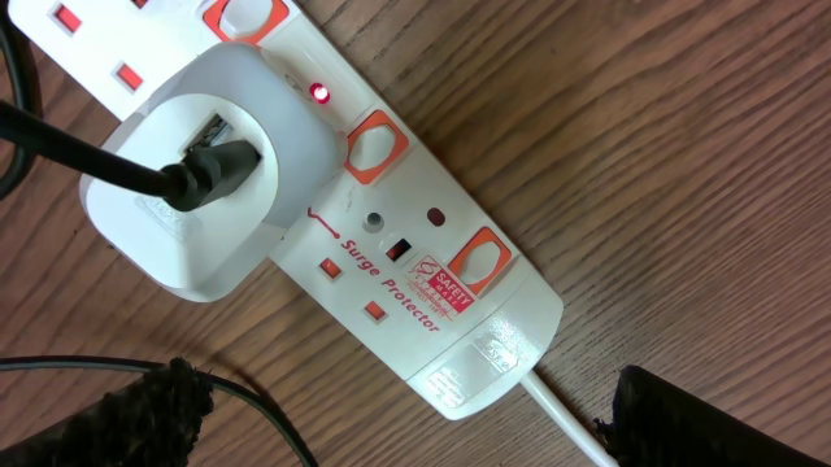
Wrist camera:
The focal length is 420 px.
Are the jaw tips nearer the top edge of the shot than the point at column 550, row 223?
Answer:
nope
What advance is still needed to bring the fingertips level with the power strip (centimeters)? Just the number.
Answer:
5.7
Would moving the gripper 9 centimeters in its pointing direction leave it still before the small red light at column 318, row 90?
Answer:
nope
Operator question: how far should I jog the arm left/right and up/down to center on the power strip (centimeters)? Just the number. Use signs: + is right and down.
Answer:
(-0.5, -0.5)
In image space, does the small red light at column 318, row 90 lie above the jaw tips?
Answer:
yep
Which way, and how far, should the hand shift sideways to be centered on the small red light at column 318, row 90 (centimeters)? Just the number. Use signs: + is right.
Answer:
-2.9
